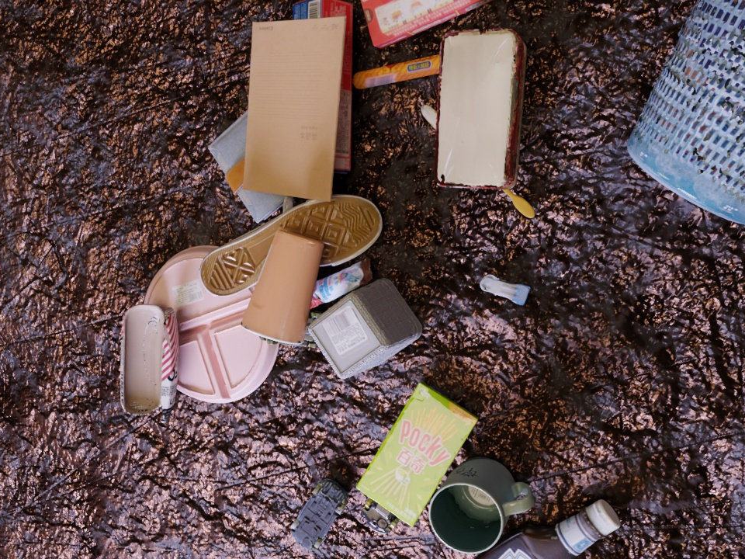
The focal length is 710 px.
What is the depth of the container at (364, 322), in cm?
86.7
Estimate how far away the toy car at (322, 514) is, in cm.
96.6
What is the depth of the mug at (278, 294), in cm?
84.4
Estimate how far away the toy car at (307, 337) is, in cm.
94.7
